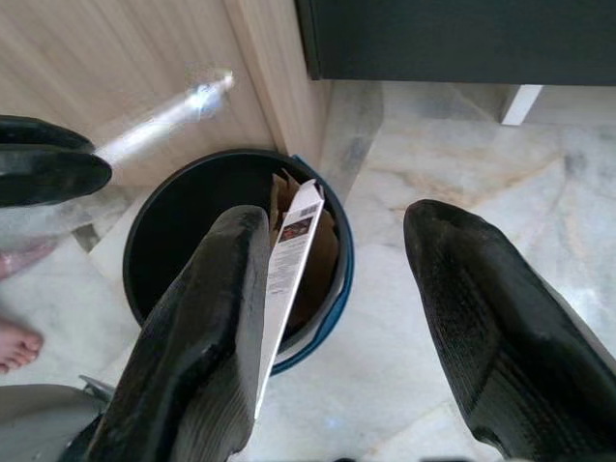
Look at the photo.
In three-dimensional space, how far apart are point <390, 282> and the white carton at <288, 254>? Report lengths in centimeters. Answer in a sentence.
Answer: Measured in 3D, the distance from point <390, 282> to the white carton at <288, 254> is 34.8cm.
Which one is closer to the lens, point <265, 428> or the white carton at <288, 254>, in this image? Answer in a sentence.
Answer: Of point <265, 428> and the white carton at <288, 254>, the camera is closer to the white carton at <288, 254>.
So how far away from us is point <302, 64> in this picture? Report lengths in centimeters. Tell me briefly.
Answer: Along the camera's viewing axis, point <302, 64> is 49.6cm out.
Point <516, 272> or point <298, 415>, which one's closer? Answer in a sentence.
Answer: Point <298, 415> and point <516, 272> differ in depth, and the closer of them is point <516, 272>.
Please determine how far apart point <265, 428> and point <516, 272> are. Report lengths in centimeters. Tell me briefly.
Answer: Taking depth into account, point <265, 428> and point <516, 272> are 64.6cm apart.
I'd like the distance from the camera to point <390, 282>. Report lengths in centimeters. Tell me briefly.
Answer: The depth at point <390, 282> is 67.0cm.
